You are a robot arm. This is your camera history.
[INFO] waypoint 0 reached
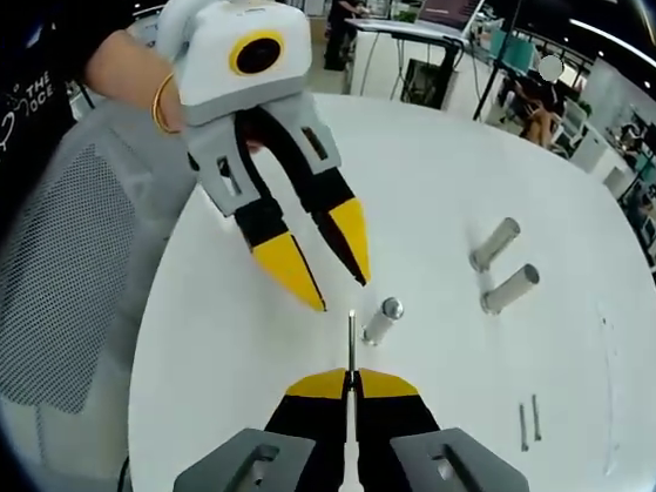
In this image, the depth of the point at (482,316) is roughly 7.6 in.
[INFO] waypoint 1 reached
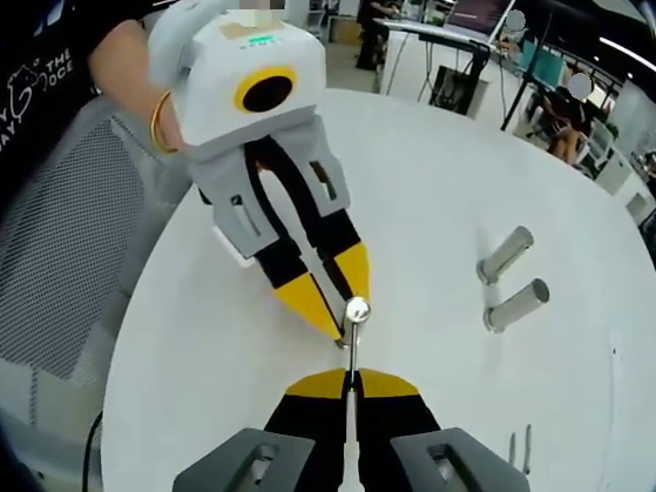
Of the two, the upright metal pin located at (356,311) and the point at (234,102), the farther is the upright metal pin located at (356,311).
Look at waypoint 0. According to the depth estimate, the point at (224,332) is 7.0 in from the camera.
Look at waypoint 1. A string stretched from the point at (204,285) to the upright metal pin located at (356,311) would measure 5.4 in.
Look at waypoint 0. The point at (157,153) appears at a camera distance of 9.3 in.
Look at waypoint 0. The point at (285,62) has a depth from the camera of 4.1 in.
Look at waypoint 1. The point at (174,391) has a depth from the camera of 5.4 in.
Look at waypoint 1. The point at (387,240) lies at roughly 8.7 in from the camera.
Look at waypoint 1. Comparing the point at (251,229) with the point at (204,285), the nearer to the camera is the point at (251,229).
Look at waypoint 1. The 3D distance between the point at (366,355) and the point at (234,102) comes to 6.6 in.
